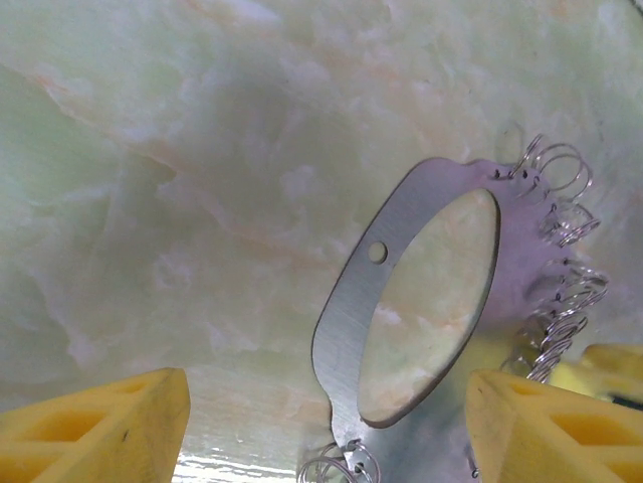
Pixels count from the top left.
Can you tell how far the spot at pixel (444, 322) is from the camera? Answer: Its depth is about 17.4 cm.
Can you tell how far the spot at pixel (119, 297) is from the camera? Answer: Its depth is about 11.8 cm.
Can you tell how far the spot at pixel (255, 34) is from the camera? Answer: Its depth is about 13.6 cm.
Can you tell how far the spot at pixel (114, 373) is from the camera? Answer: Its depth is about 11.7 cm.
Can you tell how far the spot at pixel (595, 300) is from the camera? Answer: Its depth is about 22.3 cm.
Can you tell how far the spot at pixel (266, 182) is from the camera? Answer: Its depth is about 13.8 cm.
